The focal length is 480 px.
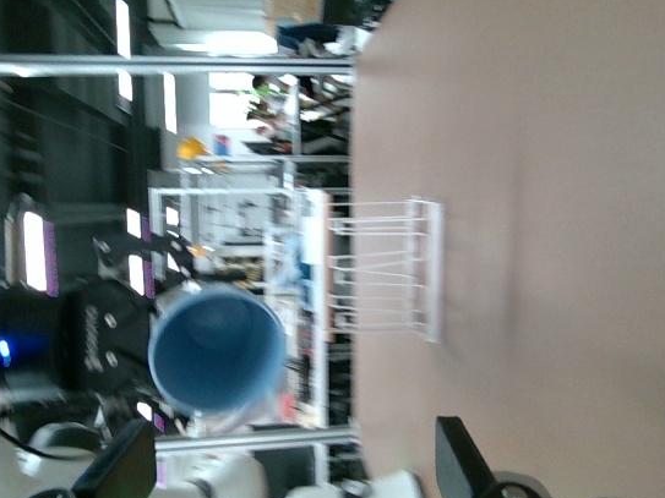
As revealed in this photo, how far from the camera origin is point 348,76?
1.475 m

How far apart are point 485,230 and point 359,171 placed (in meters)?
0.846

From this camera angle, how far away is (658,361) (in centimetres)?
33.9

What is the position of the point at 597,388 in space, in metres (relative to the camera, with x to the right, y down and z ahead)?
(0.227, 0.120, 0.406)

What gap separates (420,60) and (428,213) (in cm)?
27.7

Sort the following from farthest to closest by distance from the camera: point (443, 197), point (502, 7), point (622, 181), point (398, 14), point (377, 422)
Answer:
point (377, 422) → point (398, 14) → point (443, 197) → point (502, 7) → point (622, 181)

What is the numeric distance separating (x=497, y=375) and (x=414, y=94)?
535mm

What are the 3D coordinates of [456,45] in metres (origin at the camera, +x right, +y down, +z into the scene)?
(0.179, -0.295, 0.687)

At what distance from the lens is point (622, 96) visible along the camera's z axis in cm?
36.8

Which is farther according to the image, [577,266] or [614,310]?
[577,266]

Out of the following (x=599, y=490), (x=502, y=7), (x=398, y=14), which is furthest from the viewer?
(x=398, y=14)

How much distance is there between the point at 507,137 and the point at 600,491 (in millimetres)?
368

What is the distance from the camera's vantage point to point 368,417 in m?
1.401

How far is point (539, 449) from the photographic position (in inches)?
19.60

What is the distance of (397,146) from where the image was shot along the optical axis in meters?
1.016

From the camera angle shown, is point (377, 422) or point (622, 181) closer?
point (622, 181)

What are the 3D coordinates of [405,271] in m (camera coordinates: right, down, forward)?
(0.149, 0.045, 0.965)

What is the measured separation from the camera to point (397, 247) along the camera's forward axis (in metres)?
1.024

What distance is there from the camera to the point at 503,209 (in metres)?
0.560

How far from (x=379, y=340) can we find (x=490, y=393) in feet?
2.112

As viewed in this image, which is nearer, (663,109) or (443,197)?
(663,109)

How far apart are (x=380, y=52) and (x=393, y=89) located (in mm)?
178

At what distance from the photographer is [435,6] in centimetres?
76.2
